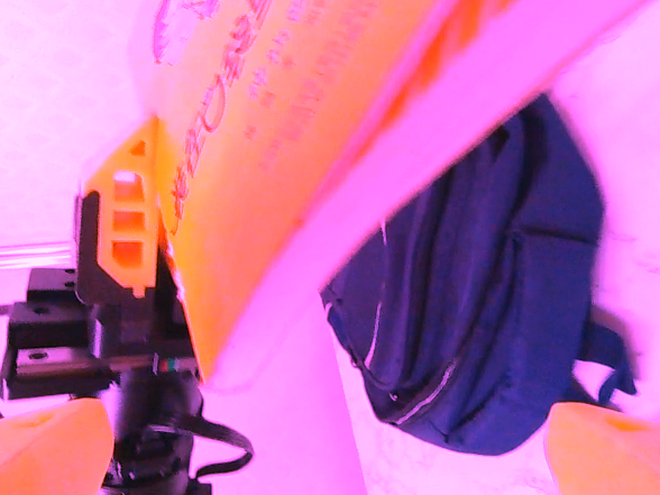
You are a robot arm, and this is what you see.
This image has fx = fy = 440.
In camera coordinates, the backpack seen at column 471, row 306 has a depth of 24.8 cm.
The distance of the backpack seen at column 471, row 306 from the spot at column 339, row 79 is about 20.2 cm.
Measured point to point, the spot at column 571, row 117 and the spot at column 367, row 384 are 27.7 cm apart.
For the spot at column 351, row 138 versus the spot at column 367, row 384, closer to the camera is the spot at column 351, row 138.
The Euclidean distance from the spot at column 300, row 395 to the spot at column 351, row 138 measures 79.1 cm.
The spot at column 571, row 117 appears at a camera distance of 25.6 cm.
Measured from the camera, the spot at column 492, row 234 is 24.1 cm away.
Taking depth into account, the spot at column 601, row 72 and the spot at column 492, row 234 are 10.5 cm apart.
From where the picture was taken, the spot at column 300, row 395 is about 80.2 cm away.
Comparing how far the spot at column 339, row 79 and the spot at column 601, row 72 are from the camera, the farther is the spot at column 601, row 72.
